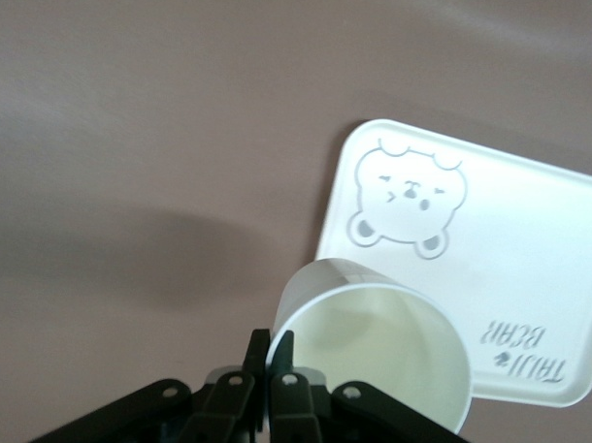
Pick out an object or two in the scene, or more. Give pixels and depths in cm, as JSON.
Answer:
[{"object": "tray", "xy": [524, 277], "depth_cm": 34.3}, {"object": "cup", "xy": [378, 346], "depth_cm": 20.1}]

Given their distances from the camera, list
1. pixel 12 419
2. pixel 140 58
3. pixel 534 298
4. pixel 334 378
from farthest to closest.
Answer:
pixel 534 298 → pixel 12 419 → pixel 140 58 → pixel 334 378

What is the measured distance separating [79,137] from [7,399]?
208 mm

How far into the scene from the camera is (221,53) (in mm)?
274

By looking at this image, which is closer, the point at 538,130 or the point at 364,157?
the point at 364,157

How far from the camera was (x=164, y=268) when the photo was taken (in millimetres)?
289

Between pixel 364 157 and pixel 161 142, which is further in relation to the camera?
pixel 364 157

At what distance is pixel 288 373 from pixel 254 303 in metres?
0.188

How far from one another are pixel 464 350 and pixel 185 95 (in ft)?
0.790

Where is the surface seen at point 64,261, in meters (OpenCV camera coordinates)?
(-0.172, 0.030, 0.276)

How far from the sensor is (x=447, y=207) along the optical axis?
318 mm

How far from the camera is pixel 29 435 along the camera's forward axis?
291 millimetres

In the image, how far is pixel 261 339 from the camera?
0.151m

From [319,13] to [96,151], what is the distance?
0.194 metres

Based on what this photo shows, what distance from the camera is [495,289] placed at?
1.114 ft

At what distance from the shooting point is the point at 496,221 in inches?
12.93

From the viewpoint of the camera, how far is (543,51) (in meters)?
0.316

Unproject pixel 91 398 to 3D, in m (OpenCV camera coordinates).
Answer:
(-0.162, 0.141, 0.295)
